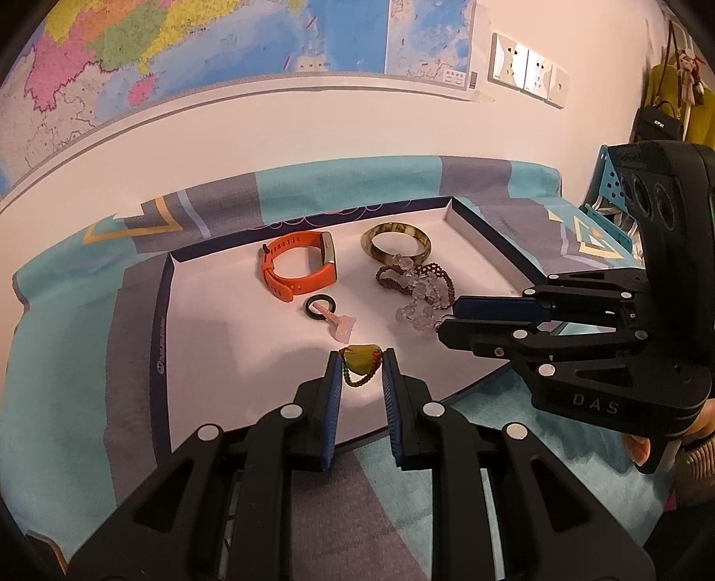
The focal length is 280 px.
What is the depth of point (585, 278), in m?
0.131
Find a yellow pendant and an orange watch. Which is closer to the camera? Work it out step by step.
Yellow pendant: pixel (358, 358), depth ≈ 12.4 cm
Orange watch: pixel (281, 287), depth ≈ 19.3 cm
Depths: 12.4 < 19.3
Answer: yellow pendant
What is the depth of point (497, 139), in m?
0.376
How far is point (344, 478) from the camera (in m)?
0.121
